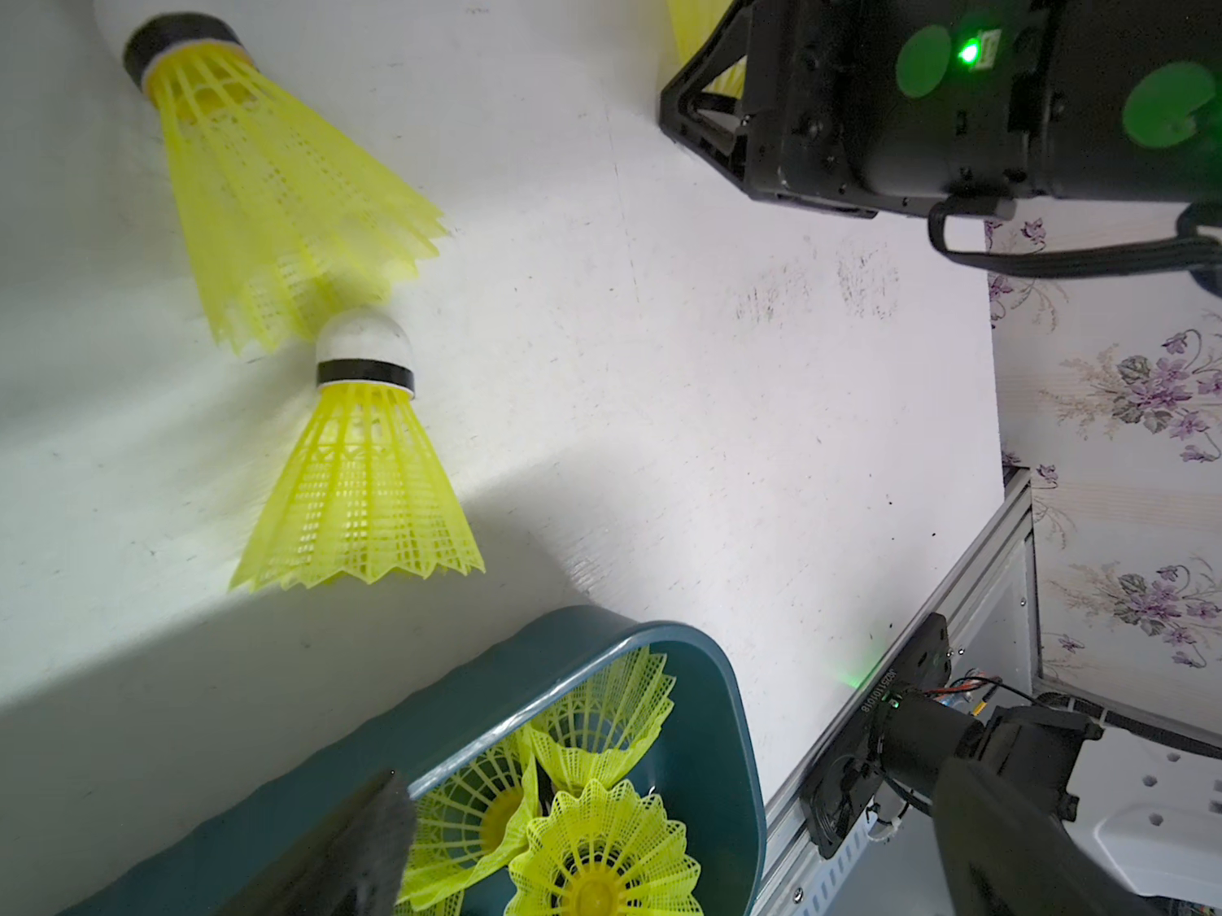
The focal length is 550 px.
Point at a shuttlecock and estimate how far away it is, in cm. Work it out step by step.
Pixel: (361, 513)
Endpoints: (334, 318), (357, 576)
Span in pixels = √((357 − 334)² + (576 − 318)²) = 259 px
Physical span ≈ 6.9 cm
Distance = focal length × physical span ÷ span in pixels = 550 × 6.9 ÷ 259 = 14.7 cm
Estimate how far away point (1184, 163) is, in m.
0.115
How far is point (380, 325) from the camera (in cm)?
16.1
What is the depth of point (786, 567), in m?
0.336
